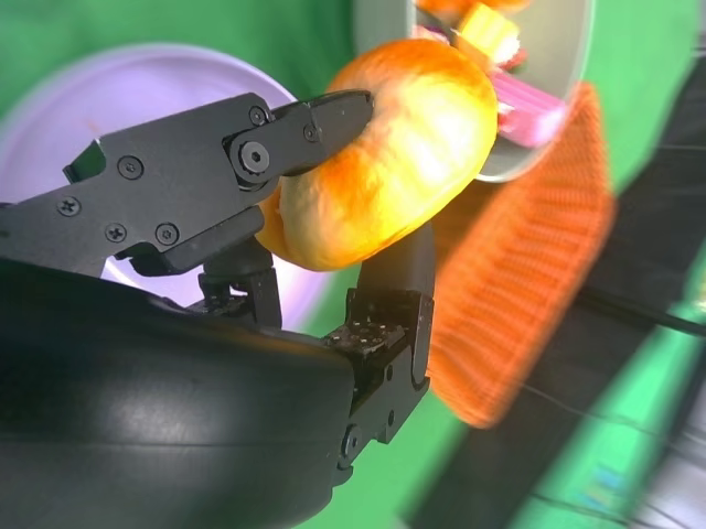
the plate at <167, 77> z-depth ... 22.9 cm
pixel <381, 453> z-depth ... 42.4 cm
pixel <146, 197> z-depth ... 8.9 cm
